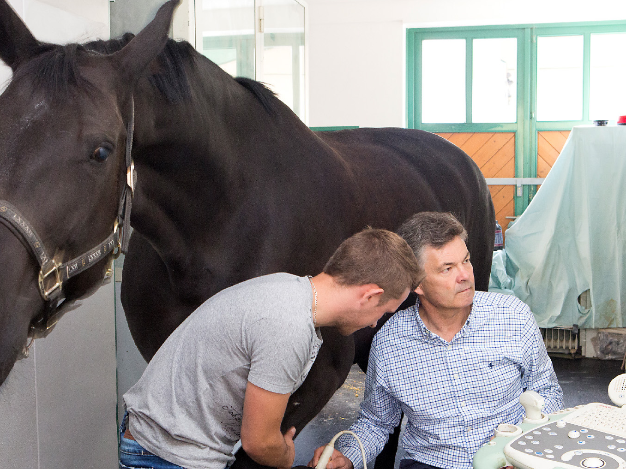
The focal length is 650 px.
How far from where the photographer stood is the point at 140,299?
190cm

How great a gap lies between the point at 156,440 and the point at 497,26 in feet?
23.5

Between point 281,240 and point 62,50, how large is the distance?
71cm

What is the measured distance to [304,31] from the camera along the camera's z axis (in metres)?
5.18

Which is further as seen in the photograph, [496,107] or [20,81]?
[496,107]

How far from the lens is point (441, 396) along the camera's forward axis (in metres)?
1.76

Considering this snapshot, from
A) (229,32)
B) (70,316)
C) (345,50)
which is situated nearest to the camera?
(70,316)

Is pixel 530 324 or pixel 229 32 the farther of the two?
pixel 229 32

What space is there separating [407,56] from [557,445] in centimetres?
711

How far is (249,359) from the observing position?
1.38m

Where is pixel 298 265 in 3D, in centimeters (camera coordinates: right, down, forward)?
(-4, 8, 177)

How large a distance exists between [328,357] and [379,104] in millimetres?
6128

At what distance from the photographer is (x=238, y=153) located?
169cm

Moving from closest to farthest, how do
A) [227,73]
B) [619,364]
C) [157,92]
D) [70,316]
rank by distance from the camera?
[157,92], [227,73], [70,316], [619,364]

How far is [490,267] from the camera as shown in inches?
127

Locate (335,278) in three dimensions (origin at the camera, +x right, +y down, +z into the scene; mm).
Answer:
(48, 95, 1421)

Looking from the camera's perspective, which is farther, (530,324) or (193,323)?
(530,324)

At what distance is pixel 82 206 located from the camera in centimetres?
118

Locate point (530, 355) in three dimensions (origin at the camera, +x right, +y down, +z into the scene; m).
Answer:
(0.60, 0.33, 1.81)

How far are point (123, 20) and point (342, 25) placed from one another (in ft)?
17.6

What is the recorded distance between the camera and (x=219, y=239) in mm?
1660

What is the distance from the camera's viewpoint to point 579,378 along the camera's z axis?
445 cm

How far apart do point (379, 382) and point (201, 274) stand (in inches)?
23.4
